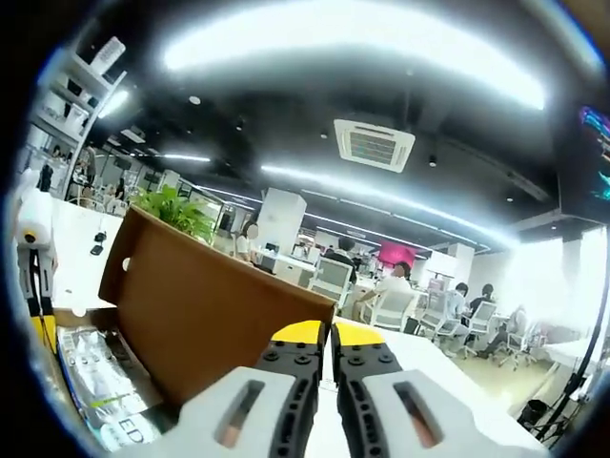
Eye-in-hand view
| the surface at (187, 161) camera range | 4.3 m |
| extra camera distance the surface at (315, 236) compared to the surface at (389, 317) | 2.9 m |
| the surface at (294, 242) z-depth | 4.9 m |
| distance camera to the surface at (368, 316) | 2.3 m |
